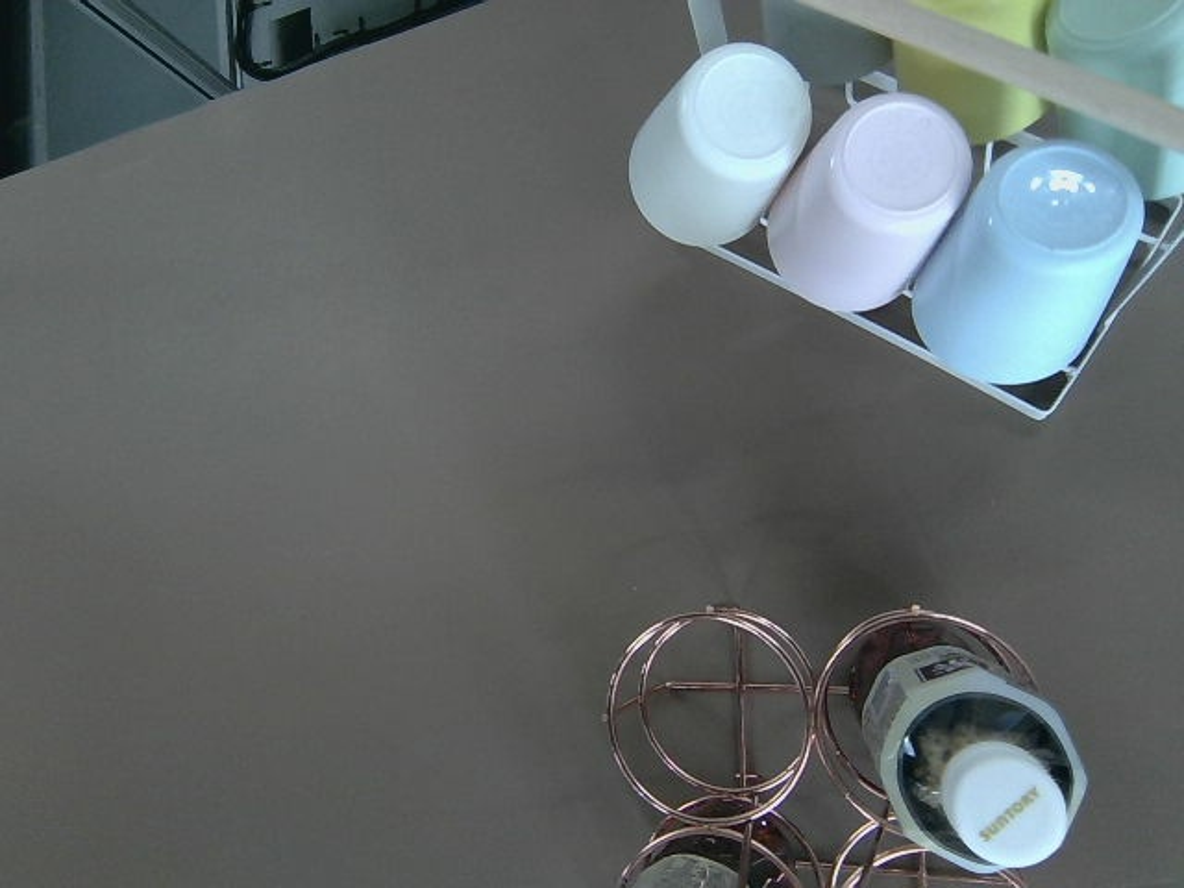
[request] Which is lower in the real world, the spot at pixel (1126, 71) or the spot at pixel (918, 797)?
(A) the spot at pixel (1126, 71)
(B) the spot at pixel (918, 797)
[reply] B
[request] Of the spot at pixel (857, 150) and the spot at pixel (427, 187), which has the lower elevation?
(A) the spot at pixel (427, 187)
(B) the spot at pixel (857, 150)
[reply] A
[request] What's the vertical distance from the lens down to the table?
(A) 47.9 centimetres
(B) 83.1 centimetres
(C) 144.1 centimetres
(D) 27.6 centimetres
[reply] A
